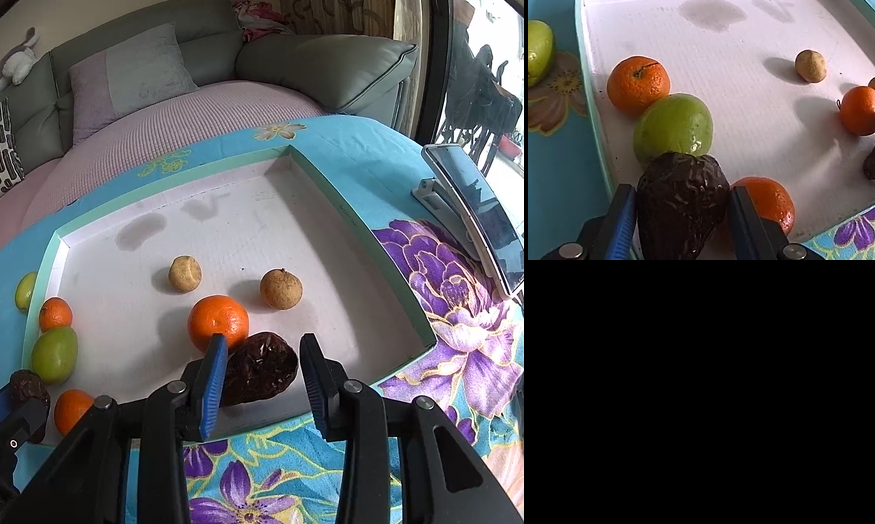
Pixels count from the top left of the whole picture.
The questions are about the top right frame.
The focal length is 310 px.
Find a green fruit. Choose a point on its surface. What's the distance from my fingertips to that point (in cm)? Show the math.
Where the fingertips would meet: at (677, 192), depth ≈ 13.1 cm
Green fruit: at (673, 130), depth ≈ 14.5 cm
Forward = object depth − fingertip depth = 14.5 − 13.1 = 1.4 cm
Right of the fingertips ≈ -0.2 cm
Down from the fingertips ≈ -2.6 cm
Distance = √(forward² + right² + down²) = √(1.4² + (-0.2)² + (-2.6)²) = 3.0 cm
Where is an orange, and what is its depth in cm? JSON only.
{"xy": [766, 202], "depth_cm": 13.2}
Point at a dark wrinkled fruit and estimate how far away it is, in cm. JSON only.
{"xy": [681, 210], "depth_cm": 11.2}
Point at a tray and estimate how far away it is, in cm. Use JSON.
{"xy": [807, 8], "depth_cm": 29.7}
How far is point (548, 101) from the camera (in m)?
0.188
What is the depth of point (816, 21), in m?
0.284
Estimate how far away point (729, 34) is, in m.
0.246
